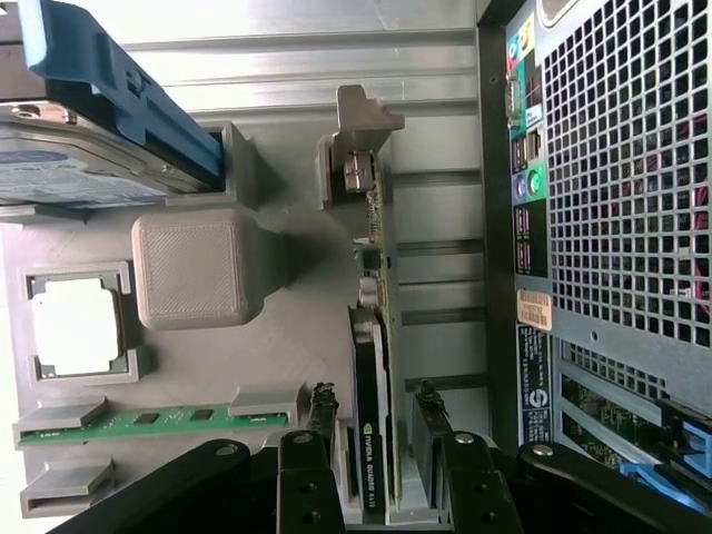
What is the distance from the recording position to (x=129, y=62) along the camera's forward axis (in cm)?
11.6

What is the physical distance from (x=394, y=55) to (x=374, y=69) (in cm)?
1.4

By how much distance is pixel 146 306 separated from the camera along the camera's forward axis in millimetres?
106

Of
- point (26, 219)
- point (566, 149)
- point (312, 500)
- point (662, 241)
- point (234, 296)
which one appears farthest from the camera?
point (26, 219)

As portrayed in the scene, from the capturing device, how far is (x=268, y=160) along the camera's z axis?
0.245 metres

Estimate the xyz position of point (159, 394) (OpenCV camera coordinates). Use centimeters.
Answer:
(-11.0, 6.9, 24.5)

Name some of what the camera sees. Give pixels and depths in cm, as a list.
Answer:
- gpu (374, 456): 17.6 cm

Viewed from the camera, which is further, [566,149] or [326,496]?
[566,149]

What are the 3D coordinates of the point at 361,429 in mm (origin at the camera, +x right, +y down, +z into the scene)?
(2, 63, 175)

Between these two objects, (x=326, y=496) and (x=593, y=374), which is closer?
(x=326, y=496)

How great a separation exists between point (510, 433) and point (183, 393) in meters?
0.185

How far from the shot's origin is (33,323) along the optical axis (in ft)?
0.786

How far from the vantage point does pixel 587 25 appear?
0.524ft

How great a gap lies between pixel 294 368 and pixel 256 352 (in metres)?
0.023

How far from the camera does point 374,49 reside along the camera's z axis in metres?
0.247

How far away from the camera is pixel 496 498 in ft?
0.261

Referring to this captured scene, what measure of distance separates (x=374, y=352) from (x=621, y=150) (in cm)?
11.2

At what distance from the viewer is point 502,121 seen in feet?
0.758
